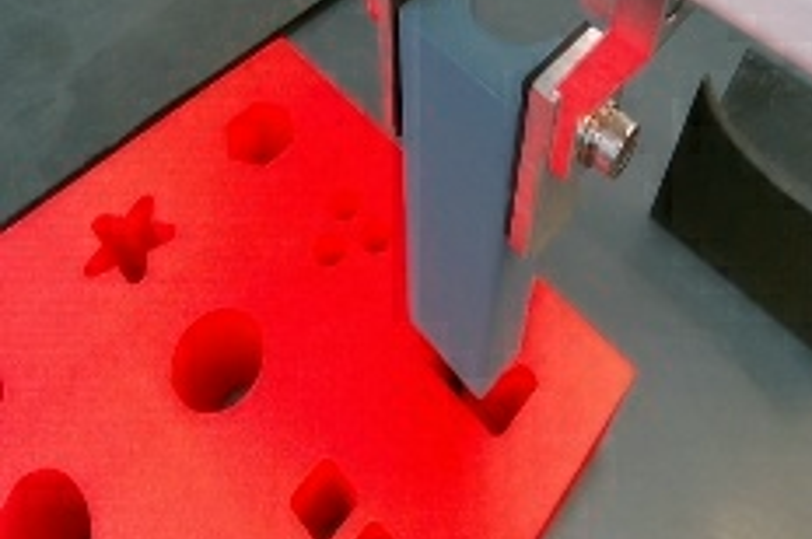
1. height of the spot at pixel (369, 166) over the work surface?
It's 4.7 centimetres up.
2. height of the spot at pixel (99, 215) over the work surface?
It's 4.7 centimetres up.
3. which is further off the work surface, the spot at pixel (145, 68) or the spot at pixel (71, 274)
The spot at pixel (71, 274) is higher.
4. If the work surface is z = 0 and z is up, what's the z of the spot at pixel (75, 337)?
Its height is 4.7 centimetres.
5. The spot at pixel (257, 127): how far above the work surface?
It's 3.7 centimetres up.
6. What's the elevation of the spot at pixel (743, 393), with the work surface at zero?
It's 0.0 centimetres up.
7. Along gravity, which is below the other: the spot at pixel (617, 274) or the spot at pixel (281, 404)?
The spot at pixel (617, 274) is lower.
